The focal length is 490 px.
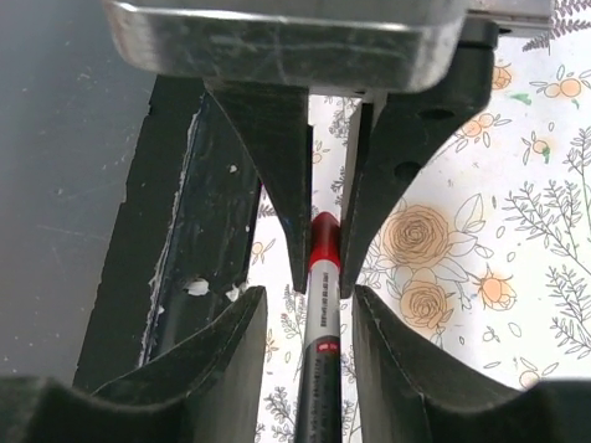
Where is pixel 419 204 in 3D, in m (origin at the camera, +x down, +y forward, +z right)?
(-0.010, 0.293, 0.075)

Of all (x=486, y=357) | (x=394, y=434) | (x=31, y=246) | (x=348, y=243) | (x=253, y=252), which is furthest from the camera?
(x=31, y=246)

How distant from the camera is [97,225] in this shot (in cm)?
39.1

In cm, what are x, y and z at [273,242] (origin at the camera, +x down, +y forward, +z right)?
(1.4, 32.1, -1.4)

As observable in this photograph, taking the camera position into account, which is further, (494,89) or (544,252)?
(494,89)

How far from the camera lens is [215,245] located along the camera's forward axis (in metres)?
0.342

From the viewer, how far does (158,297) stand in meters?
0.341

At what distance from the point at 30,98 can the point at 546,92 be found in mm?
470

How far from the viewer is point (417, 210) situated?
0.292m

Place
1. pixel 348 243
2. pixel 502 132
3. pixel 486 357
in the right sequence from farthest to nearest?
1. pixel 502 132
2. pixel 486 357
3. pixel 348 243

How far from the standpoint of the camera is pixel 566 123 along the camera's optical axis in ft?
0.910

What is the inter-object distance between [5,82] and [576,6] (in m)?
0.537

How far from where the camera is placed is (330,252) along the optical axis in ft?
0.582

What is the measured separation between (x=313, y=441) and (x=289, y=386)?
0.189 m

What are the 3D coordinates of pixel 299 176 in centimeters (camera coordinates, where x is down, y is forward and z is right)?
(-1.3, 14.7, 0.1)

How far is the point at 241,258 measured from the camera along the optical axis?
12.94 inches

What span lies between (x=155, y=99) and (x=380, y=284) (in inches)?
10.28

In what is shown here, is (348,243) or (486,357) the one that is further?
(486,357)

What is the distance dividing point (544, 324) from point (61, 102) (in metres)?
0.454

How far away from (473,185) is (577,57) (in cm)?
10.3

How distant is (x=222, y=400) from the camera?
0.242 ft

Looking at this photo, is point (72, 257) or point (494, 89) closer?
point (494, 89)

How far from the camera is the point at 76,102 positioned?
46.7 centimetres
